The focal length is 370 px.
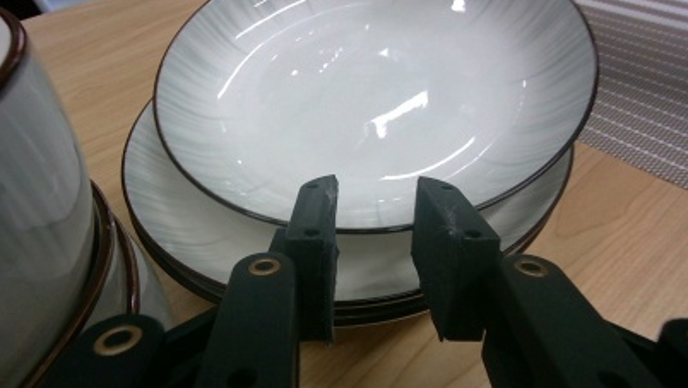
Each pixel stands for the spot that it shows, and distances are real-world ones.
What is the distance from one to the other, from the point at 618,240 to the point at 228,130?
18.0cm

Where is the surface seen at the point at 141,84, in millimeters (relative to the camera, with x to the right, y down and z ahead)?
(-144, -77, 262)

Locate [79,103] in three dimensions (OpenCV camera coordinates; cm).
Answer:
(-18.1, -6.2, 25.2)

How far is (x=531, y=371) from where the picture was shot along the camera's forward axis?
0.056 m

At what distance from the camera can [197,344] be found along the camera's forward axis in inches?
2.46

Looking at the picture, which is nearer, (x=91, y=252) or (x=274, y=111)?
(x=91, y=252)

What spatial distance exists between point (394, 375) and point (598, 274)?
0.288 ft

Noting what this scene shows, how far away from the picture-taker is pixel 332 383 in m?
0.123

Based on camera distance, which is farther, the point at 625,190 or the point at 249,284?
the point at 625,190

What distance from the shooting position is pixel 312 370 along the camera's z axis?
0.127 metres

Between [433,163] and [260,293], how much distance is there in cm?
12.6

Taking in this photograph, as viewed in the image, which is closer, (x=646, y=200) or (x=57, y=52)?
(x=646, y=200)

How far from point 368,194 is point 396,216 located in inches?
0.81

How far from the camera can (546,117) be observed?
14.5cm

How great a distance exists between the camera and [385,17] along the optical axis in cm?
20.6

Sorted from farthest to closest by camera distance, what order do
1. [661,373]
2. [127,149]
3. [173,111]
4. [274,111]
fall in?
[274,111] > [173,111] > [127,149] > [661,373]

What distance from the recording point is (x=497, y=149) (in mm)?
161

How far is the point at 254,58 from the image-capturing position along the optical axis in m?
0.204

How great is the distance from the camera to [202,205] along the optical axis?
147 millimetres

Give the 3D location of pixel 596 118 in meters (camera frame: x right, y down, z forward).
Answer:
(0.136, -0.041, 0.200)

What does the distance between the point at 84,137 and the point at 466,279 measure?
243mm

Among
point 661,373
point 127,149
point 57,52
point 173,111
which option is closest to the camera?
point 661,373

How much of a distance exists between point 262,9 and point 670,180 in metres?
0.220
